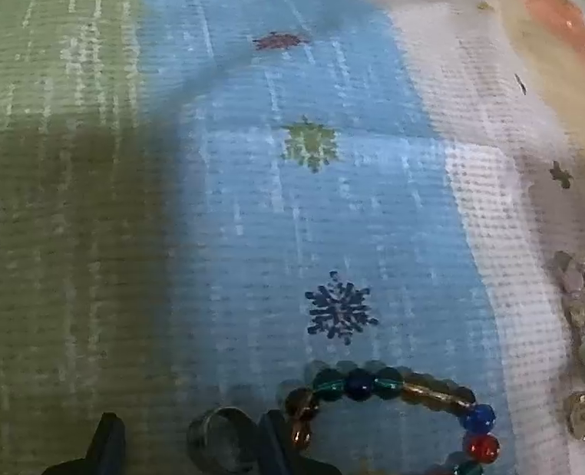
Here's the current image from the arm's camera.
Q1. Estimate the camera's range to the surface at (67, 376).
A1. 10.8 cm

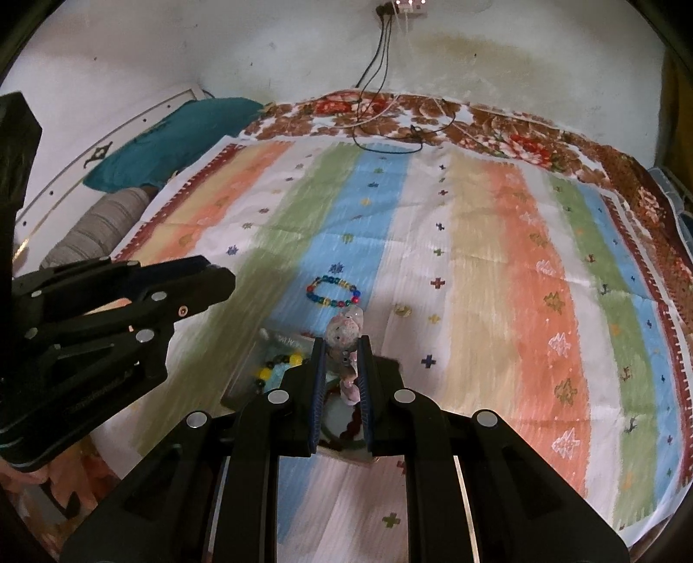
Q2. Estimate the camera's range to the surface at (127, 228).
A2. 50.7 cm

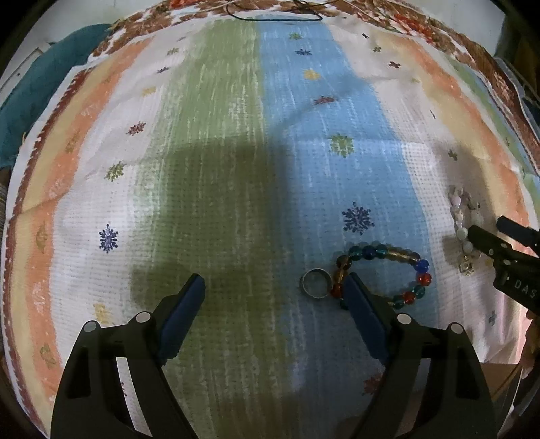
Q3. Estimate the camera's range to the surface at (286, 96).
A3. 16.8 cm

